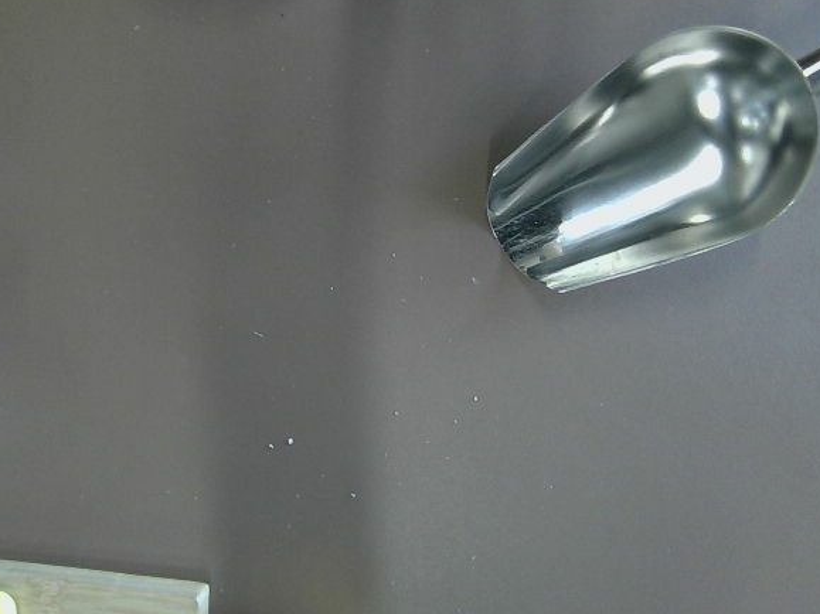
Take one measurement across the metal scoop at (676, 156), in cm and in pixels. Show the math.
Real size ≈ 9.9 cm
Edge pixels: (622, 63), (728, 244)
Size in the image = √((728 − 622)² + (244 − 63)²) = 210 px
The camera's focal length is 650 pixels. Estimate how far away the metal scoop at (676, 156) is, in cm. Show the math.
Depth = focal length × real size / size in the image = 650 × 9.9 / 210 = 30.6 cm
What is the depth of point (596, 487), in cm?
34.5
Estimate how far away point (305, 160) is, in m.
0.345
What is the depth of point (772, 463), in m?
0.338
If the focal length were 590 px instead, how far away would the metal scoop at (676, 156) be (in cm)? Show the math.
Depth = focal length × real size / size in the image = 590 × 9.9 / 210 = 27.8 cm
